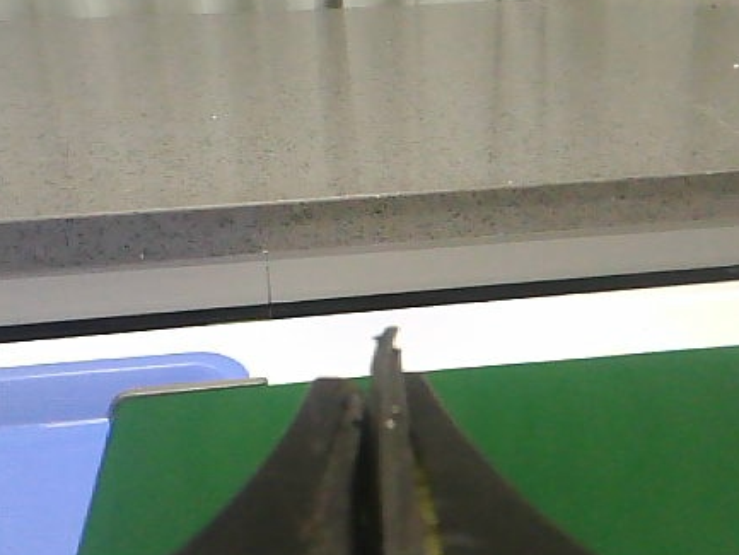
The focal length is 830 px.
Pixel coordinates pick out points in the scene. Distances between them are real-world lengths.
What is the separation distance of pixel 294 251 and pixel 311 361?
81 millimetres

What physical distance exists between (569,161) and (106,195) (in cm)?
34.8

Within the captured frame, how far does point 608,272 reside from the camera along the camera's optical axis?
0.652m

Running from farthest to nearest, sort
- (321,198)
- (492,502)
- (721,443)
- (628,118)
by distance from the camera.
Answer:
1. (628,118)
2. (321,198)
3. (721,443)
4. (492,502)

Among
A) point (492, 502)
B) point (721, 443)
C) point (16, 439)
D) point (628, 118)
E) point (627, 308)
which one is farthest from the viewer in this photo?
point (628, 118)

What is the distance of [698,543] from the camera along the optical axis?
344 mm

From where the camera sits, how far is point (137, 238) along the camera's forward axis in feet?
1.907

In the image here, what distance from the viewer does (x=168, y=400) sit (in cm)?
42.8

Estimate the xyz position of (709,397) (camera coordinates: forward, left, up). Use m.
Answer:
(0.426, -0.170, -0.060)

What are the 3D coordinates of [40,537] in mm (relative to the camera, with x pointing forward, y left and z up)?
(443, 170, -134)

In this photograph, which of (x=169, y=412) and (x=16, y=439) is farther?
(x=16, y=439)

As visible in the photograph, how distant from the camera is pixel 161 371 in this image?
0.520 m

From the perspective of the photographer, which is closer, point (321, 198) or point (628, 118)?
point (321, 198)

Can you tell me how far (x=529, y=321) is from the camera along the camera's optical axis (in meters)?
0.625

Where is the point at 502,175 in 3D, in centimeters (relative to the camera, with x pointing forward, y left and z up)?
(62.8, -10.0, 7.7)

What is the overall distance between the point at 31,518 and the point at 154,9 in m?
0.907

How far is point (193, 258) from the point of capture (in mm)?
596

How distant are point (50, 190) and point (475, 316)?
0.327 meters

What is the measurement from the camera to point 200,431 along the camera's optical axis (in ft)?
1.346

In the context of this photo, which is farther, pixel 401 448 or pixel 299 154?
pixel 299 154

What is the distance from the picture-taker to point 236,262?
0.606 m
